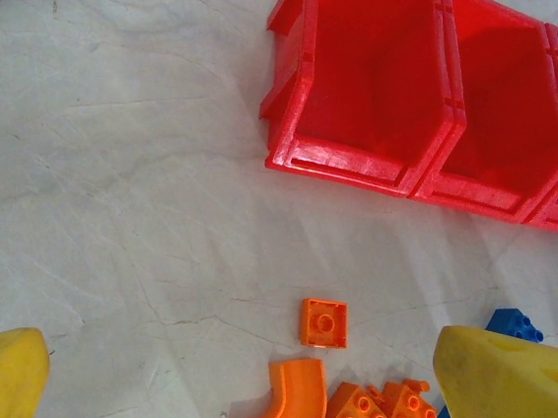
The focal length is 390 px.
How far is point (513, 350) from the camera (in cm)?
7.6
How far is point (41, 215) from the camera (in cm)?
24.1
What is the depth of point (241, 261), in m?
0.274
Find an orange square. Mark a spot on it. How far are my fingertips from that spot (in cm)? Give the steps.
Where the fingertips would meet: at (240, 348), depth: about 9.3 cm
Orange square: at (322, 318), depth: about 27.3 cm
Forward = object depth - fingertip depth = 27.3 - 9.3 = 18.0 cm
Right of the fingertips: about 6.0 cm
Down from the fingertips: about 4.7 cm
Distance = sqrt(forward^2 + right^2 + down^2) = sqrt(18.0^2 + 6.0^2 + 4.7^2) = 19.5 cm
